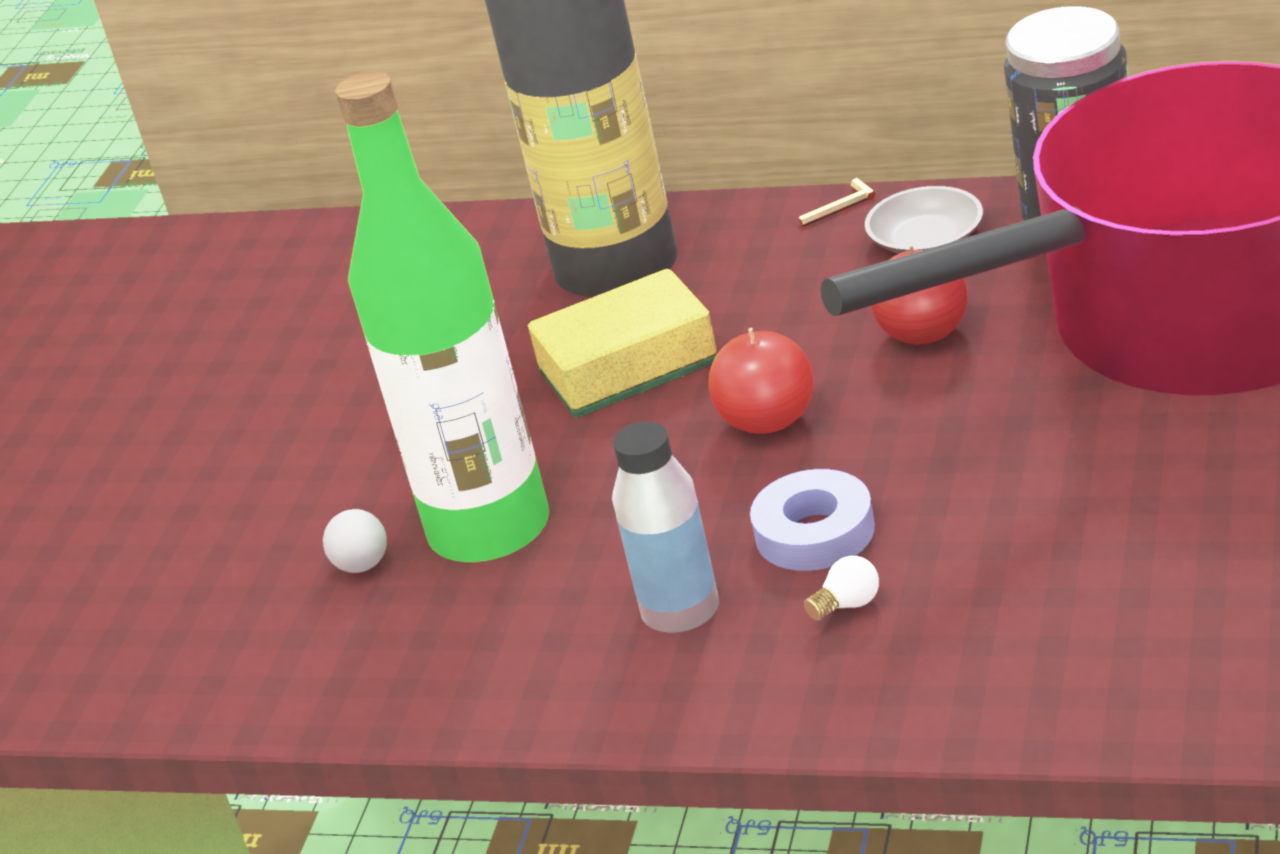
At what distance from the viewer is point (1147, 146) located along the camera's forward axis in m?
1.589

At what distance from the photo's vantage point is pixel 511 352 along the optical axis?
5.432 feet

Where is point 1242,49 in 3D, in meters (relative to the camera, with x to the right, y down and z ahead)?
(0.468, -0.293, 1.934)

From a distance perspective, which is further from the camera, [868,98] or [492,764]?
[868,98]

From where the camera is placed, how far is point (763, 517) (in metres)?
1.428

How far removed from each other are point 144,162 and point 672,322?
2.600 meters

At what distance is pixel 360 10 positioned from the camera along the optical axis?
6.872 feet

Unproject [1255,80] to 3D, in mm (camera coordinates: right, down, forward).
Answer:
(384, -216, 1552)

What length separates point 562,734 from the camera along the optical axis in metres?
1.339

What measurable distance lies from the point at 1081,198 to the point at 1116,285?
14.1cm

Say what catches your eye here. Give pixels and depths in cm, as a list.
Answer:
- ball (354, 541): 146.6 cm
- bottle (662, 531): 134.9 cm

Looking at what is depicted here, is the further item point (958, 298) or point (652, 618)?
point (958, 298)

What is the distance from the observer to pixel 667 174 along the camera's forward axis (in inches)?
83.64

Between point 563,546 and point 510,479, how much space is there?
0.176ft

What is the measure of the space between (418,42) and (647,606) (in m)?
0.852

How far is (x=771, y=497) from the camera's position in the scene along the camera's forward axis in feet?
4.731

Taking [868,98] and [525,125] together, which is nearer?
[525,125]

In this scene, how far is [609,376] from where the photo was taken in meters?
1.571
